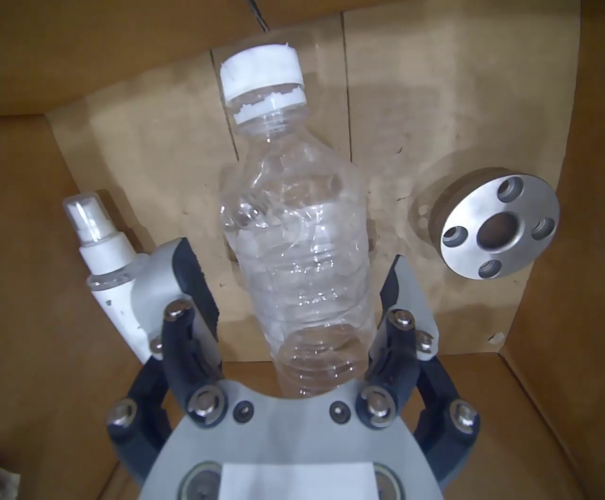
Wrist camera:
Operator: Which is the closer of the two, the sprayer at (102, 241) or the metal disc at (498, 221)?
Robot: the metal disc
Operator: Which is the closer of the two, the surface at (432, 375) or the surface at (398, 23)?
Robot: the surface at (432, 375)
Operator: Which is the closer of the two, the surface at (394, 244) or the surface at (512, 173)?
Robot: the surface at (512, 173)
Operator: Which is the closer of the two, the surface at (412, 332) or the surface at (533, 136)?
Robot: the surface at (412, 332)
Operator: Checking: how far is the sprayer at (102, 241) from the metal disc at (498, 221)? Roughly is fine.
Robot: ~247 millimetres
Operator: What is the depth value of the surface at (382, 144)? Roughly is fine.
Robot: ~123 millimetres
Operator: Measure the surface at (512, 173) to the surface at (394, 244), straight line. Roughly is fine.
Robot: ~71 millimetres
